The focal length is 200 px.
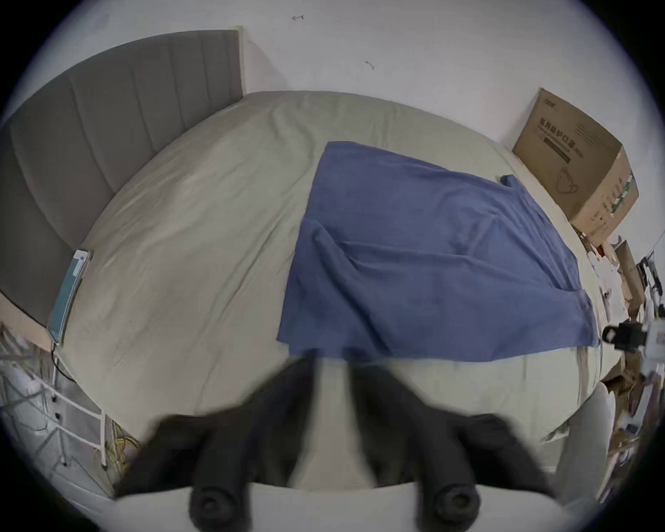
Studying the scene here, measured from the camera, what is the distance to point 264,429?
48 mm

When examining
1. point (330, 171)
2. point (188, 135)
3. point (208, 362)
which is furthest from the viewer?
point (188, 135)

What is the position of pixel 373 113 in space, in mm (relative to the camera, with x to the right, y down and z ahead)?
(134, -497, 534)

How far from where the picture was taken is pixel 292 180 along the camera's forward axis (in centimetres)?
28.0

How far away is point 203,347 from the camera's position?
0.15m

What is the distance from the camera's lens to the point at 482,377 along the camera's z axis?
0.15 m

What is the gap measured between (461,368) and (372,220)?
19.9cm

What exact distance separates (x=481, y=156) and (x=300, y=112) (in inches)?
22.89

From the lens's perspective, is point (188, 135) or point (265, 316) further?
point (188, 135)

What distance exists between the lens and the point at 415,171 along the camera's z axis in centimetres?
33.4

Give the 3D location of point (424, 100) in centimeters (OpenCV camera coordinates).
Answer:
(44.4, -79.7, 70.2)

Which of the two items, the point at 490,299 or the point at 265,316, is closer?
the point at 265,316

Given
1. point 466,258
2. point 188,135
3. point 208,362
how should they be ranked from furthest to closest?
point 188,135 → point 466,258 → point 208,362

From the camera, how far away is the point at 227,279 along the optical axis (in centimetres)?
18.9

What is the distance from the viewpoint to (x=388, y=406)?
60 mm

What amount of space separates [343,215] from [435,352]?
0.19 meters

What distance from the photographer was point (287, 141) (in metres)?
0.35

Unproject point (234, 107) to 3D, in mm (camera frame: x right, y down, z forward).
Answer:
(-352, -570, 530)

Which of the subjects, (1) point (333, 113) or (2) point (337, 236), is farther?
(1) point (333, 113)

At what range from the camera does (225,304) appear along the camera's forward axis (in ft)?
0.57

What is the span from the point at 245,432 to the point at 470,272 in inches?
10.57

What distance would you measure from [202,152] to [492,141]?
1.21 m

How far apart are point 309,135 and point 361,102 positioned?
0.46 metres
